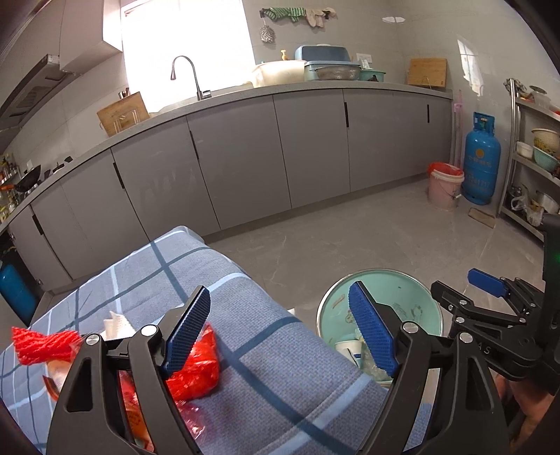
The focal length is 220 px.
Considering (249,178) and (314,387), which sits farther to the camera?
(249,178)

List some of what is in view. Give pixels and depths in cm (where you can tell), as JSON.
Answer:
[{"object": "pink bucket", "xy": [445, 186], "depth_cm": 102.4}, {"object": "blue gas cylinder", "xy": [481, 161]}, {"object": "metal shelf rack", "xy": [531, 166]}]

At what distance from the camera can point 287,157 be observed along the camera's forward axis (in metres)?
1.093

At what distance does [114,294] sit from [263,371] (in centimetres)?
28.6

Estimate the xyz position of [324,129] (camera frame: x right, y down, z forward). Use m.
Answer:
(0.253, -0.542, 1.064)

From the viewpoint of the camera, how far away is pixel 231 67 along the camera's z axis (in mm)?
1192

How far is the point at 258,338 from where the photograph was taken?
7.91 inches

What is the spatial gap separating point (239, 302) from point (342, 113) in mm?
1155

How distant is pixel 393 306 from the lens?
385 millimetres

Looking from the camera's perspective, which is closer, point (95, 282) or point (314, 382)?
point (314, 382)

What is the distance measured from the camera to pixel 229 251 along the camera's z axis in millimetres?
1151

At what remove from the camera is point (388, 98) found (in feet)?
3.448

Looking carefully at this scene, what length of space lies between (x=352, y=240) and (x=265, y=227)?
1.662ft

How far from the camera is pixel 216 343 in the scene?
0.659ft

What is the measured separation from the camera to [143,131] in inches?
31.58

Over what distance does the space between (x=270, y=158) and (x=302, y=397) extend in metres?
1.060

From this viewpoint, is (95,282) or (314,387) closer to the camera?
(314,387)

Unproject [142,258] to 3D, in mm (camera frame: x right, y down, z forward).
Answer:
(-257, 55, 353)
